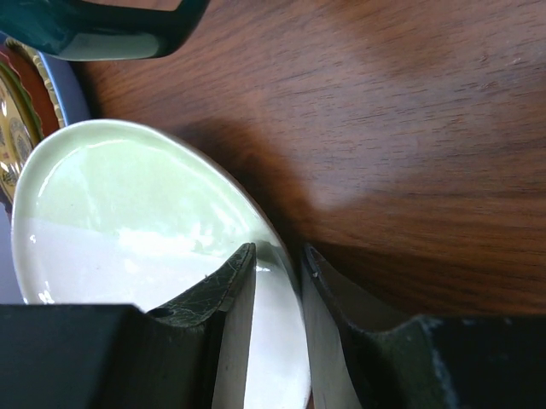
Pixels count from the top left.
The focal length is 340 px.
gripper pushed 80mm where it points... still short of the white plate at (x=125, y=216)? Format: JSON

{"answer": false}

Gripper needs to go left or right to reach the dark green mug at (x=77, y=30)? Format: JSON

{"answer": "left"}

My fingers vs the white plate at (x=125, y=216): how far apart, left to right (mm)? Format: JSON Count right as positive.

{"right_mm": -83}

